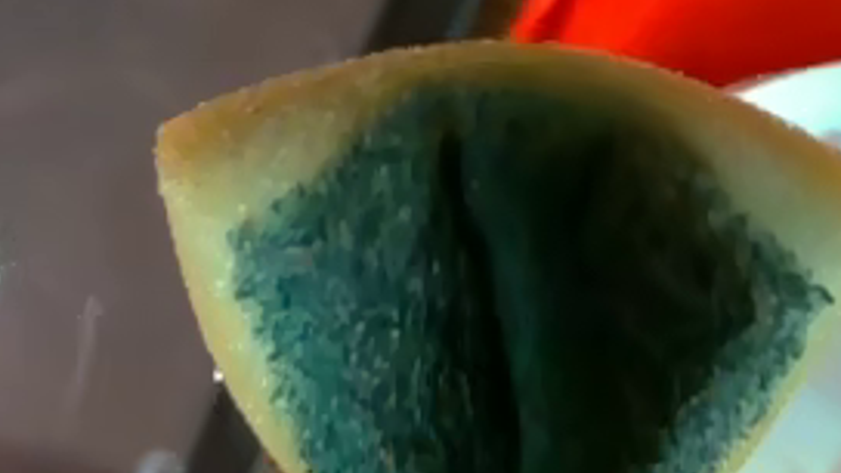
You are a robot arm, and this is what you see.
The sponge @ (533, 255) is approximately 4.6 centimeters in width.
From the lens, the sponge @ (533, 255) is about 7.7 centimeters away.
